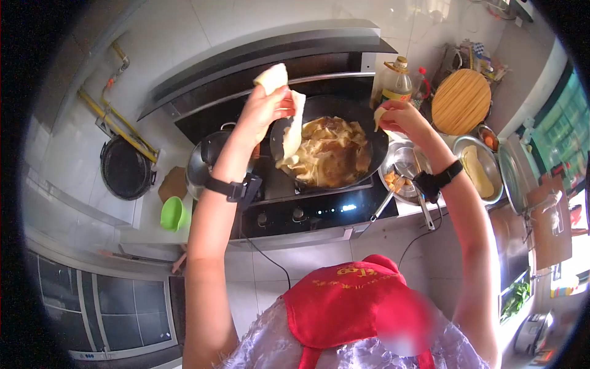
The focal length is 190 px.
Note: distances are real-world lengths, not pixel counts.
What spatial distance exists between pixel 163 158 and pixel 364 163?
103.0 centimetres

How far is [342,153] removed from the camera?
67.4 centimetres

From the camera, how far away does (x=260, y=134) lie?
0.306 m

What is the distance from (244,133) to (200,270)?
0.737 feet

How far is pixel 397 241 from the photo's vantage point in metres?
1.309

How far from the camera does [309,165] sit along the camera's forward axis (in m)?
0.666

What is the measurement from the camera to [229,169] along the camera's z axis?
0.935 feet

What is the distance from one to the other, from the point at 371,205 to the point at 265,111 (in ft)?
1.829

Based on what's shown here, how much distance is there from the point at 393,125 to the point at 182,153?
995mm

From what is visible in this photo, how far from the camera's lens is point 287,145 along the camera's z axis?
1.283ft

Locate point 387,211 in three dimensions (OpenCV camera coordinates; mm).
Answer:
(281, 67, 657)

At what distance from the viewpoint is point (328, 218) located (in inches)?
27.85

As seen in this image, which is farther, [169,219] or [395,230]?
[395,230]

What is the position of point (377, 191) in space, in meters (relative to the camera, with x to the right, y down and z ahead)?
(0.263, -0.006, 0.717)

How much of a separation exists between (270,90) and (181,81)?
40.8 cm

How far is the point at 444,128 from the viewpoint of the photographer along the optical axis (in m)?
0.709

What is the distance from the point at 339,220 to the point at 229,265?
1234 millimetres

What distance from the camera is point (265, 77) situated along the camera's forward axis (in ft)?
0.981

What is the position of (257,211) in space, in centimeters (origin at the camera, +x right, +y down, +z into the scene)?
(-19.7, 6.9, 67.9)
